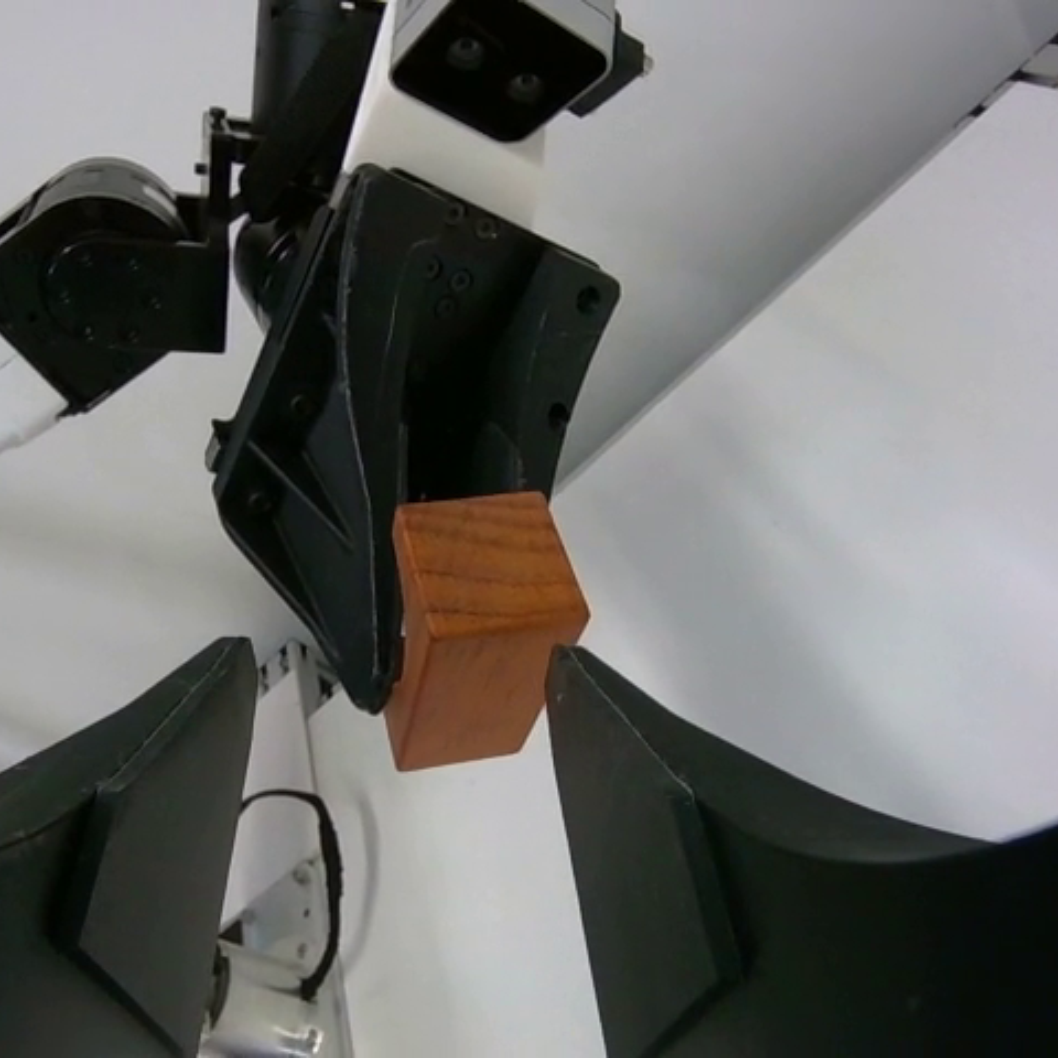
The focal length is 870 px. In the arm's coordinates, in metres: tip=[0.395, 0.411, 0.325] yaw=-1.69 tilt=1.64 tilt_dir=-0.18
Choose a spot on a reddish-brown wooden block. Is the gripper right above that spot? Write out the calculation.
Reddish-brown wooden block: at (494, 596)
Spot straight below the gripper: (424, 685)
Error right in the picture ≈ 0.017 m
Error up in the picture ≈ 0.010 m
Picture right, in the arm's axes = (cos(yaw), sin(yaw)) = (cos(-1.69), sin(-1.69)) = (-0.119, -0.993)
Picture up, in the arm's axes = (-sin(yaw), cos(yaw)) = (0.993, -0.119)
Move = error right · picture right + error up · picture up = 0.017 · (-0.119, -0.993) + 0.010 · (0.993, -0.119) = (0.008, -0.018) m
Target = tip + move = (0.395, 0.411) + (0.008, -0.018) = (0.403, 0.393) m
Distance to move = √(0.008² + (-0.018)²) = 0.01970 m
Lined up (within 0.02 m)? 0.01970 < 0.02, so yes
